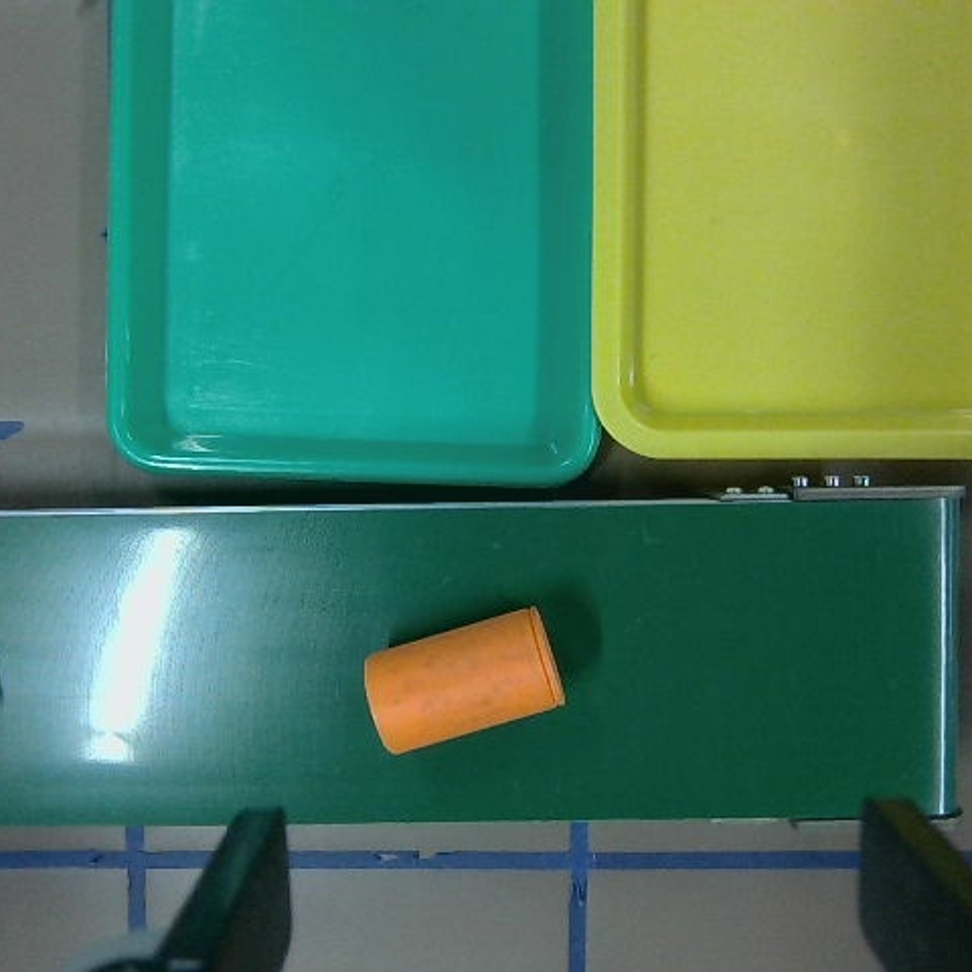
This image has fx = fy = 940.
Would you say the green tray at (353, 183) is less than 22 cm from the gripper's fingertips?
nope

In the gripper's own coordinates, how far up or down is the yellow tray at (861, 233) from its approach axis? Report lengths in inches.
up: 6.3 in

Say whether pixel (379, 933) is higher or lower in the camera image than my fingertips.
lower

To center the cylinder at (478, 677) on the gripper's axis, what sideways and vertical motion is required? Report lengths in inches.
left: 0.9 in, down: 2.0 in

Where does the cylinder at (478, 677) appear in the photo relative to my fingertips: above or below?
above

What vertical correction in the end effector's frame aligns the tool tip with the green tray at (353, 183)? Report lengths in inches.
up: 7.4 in

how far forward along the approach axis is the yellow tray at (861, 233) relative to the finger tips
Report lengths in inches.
13.8 in

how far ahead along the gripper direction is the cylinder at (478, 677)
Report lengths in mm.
257 mm

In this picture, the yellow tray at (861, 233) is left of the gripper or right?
right

